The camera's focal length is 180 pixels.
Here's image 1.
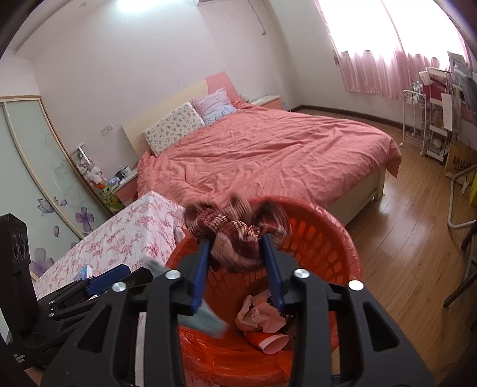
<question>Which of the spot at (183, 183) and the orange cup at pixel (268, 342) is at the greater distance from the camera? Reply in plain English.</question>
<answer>Of the spot at (183, 183) and the orange cup at pixel (268, 342), the more remote from the camera is the spot at (183, 183).</answer>
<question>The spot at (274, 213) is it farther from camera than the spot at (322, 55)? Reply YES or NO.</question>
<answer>NO</answer>
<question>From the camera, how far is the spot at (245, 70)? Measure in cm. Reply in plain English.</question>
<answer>The camera is separated from the spot at (245, 70) by 218.4cm.</answer>
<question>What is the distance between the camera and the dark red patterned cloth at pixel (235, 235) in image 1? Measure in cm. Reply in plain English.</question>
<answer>From the lens, the dark red patterned cloth at pixel (235, 235) in image 1 is about 11.8cm away.</answer>
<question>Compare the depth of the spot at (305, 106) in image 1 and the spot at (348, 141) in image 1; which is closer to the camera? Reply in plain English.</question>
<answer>Between the spot at (348, 141) in image 1 and the spot at (305, 106) in image 1, the nearer to the camera turns out to be the spot at (348, 141) in image 1.</answer>
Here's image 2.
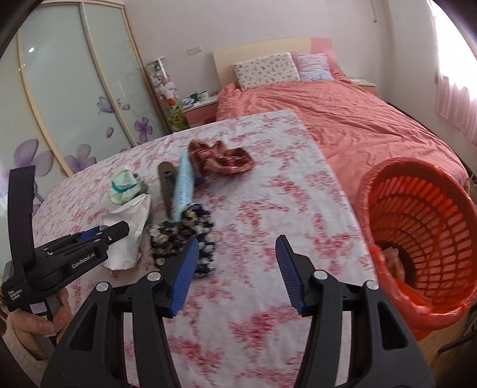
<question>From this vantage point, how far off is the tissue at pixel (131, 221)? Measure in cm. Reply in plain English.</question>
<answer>From the viewpoint of this photo, the tissue at pixel (131, 221) is 19.7cm away.</answer>
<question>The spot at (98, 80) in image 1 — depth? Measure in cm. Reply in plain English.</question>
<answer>The spot at (98, 80) in image 1 has a depth from the camera of 144.7cm.</answer>
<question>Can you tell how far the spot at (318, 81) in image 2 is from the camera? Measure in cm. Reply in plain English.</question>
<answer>The camera is separated from the spot at (318, 81) in image 2 by 154.5cm.</answer>
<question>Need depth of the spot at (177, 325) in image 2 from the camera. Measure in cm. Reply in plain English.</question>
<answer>The distance between the camera and the spot at (177, 325) in image 2 comes out to 13.3cm.</answer>
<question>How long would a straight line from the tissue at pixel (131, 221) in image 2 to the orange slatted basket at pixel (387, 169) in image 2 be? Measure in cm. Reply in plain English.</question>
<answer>The distance from the tissue at pixel (131, 221) in image 2 to the orange slatted basket at pixel (387, 169) in image 2 is 38.4cm.</answer>
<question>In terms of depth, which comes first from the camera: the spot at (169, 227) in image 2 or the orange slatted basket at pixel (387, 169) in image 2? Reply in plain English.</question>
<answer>Checking the spot at (169, 227) in image 2 against the orange slatted basket at pixel (387, 169) in image 2, the one with less depth is the spot at (169, 227) in image 2.</answer>
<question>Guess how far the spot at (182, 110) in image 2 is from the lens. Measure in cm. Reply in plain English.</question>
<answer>The camera depth at the spot at (182, 110) in image 2 is 184.3cm.</answer>
